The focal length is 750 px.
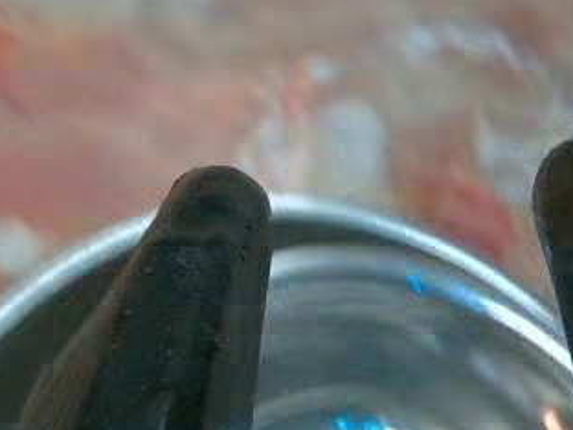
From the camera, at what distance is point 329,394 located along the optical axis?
7.76 inches

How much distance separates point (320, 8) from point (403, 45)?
41 millimetres

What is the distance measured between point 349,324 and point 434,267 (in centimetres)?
2.9

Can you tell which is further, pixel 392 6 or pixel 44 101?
pixel 392 6

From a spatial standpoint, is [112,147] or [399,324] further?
[112,147]

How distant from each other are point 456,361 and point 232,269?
128mm

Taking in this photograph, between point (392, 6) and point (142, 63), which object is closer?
point (142, 63)

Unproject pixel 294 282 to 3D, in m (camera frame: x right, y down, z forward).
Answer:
(0.002, 0.017, 0.193)

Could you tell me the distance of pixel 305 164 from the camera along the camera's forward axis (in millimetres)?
272

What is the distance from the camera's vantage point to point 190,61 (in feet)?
0.937

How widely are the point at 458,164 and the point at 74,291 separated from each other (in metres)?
0.165

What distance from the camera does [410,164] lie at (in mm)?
285

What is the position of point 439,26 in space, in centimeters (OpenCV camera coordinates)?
(7.3, -9.0, 34.2)

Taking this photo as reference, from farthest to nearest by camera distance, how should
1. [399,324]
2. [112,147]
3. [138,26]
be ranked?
[138,26]
[112,147]
[399,324]

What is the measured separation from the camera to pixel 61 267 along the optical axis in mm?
190

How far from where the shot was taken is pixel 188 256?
76 millimetres

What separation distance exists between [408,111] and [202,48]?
0.087 meters

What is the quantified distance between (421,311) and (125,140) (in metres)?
0.119

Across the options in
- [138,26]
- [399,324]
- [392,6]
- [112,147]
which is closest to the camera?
[399,324]

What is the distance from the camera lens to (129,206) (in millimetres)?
242

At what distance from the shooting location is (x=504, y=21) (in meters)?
0.361

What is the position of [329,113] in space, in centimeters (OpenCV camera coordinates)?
(1.7, -4.0, 29.0)

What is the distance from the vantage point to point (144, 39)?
286mm
